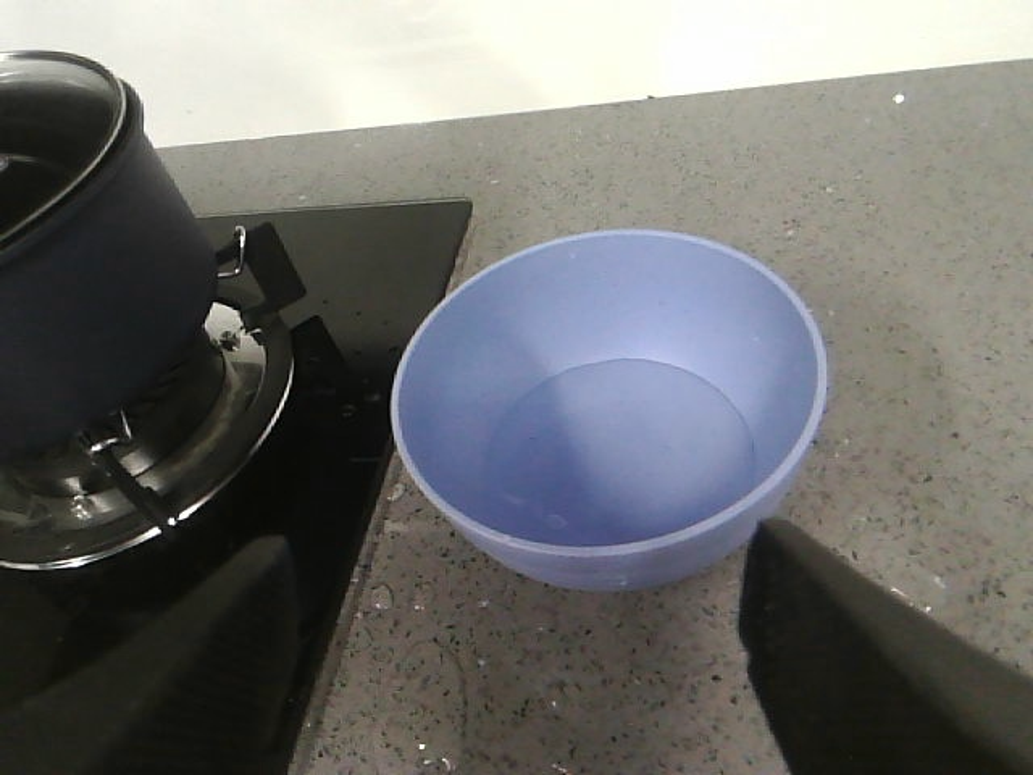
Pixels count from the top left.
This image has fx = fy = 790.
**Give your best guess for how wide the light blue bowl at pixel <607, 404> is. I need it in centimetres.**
14.0 cm.

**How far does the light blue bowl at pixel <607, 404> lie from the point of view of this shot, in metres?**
0.333 m.

